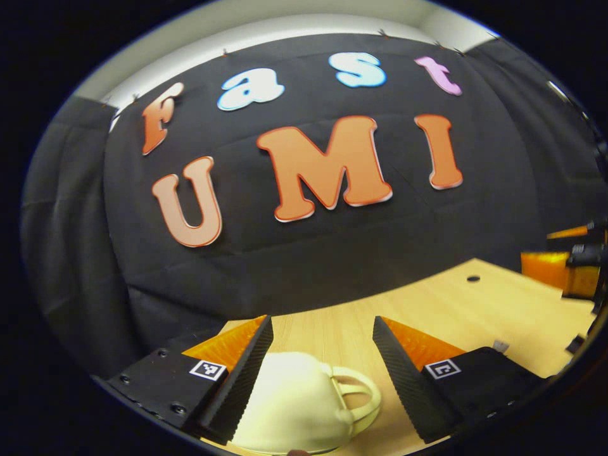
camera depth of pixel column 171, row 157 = 60.9 cm.
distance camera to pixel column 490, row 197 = 57.7 cm.
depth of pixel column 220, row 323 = 71.9 cm.
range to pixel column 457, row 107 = 51.9 cm.
